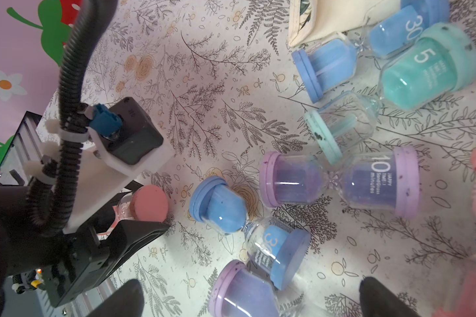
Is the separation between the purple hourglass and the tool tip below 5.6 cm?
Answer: No.
